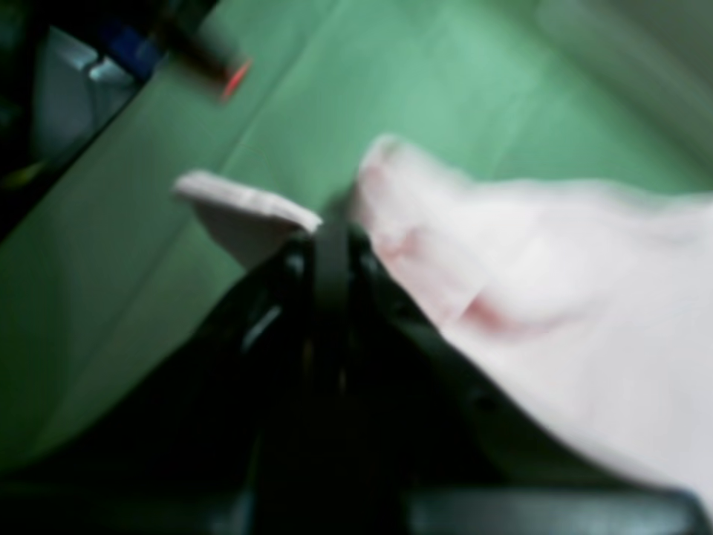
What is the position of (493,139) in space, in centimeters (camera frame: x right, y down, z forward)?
(15.1, -14.3, 46.7)

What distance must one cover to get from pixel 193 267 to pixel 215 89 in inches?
6.96

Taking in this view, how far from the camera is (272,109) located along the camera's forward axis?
38.7 centimetres

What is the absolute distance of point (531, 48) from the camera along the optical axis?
0.536 m

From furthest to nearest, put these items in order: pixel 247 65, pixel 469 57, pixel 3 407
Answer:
pixel 469 57 → pixel 247 65 → pixel 3 407

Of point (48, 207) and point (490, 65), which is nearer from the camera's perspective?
point (48, 207)

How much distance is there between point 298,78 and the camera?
40.6 cm

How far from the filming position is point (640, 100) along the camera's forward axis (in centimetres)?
57.5

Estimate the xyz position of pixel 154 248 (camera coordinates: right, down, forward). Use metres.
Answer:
(-0.165, -0.015, 0.314)

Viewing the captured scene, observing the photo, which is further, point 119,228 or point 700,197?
point 700,197

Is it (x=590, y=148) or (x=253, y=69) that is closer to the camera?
(x=253, y=69)

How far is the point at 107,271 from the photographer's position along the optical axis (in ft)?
0.977

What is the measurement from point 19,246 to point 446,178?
38.5 cm

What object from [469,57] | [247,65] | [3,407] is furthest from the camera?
[469,57]

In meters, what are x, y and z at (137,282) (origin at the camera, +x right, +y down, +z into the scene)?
(-0.172, 0.012, 0.302)

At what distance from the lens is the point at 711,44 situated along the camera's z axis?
54.9cm

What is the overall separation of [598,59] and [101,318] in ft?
2.209

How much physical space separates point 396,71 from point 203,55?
20.4 centimetres

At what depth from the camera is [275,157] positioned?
1.223ft

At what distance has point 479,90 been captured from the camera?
484 millimetres

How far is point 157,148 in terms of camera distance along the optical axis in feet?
1.114

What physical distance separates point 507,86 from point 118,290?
478mm

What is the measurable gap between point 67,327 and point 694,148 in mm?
758
